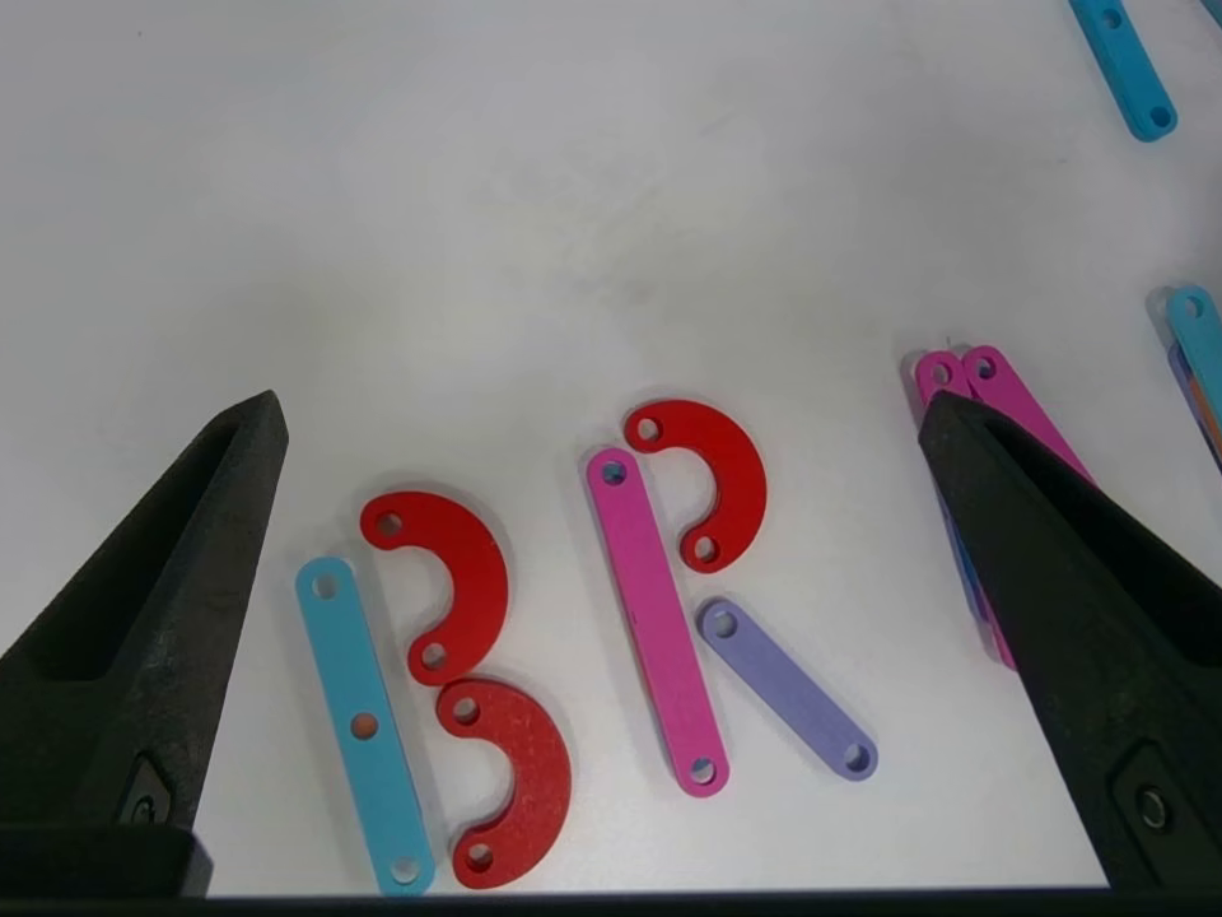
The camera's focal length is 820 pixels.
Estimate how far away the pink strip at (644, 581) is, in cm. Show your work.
Real span ≈ 13.2 cm
Edges: (606, 449), (707, 794)
Apparent span = sqrt((707 - 606)^2 + (794 - 449)^2) = 359 px
Depth = focal length * real span / apparent span = 820 * 13.2 / 359 = 30.2 cm
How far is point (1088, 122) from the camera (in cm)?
36.9
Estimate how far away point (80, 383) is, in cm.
30.3
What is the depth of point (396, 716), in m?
0.296
